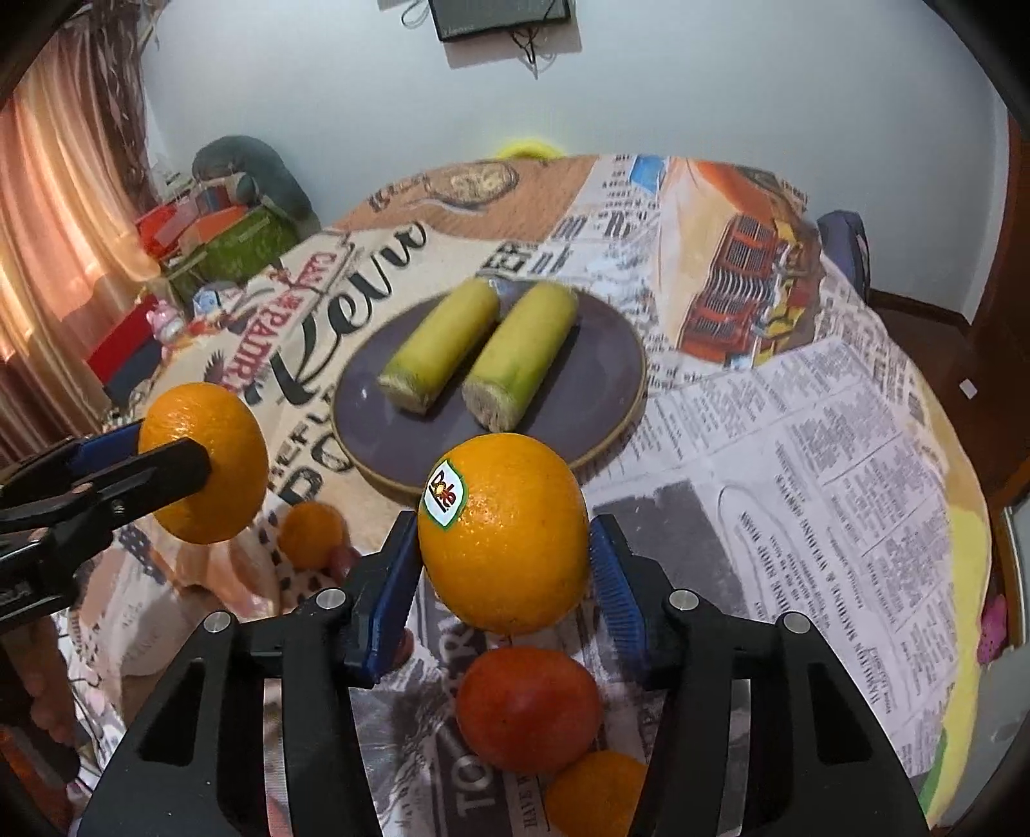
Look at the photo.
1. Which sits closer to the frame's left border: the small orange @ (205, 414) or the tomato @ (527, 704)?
The small orange
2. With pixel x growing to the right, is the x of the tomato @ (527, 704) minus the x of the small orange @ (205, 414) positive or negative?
Positive
